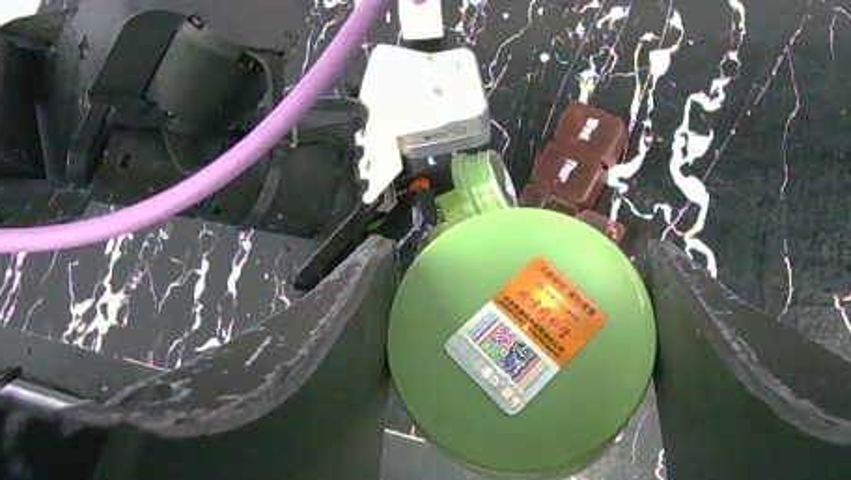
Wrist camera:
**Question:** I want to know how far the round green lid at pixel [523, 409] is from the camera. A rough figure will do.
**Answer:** 12 cm

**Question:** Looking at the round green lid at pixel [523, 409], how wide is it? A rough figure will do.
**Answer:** 5 cm

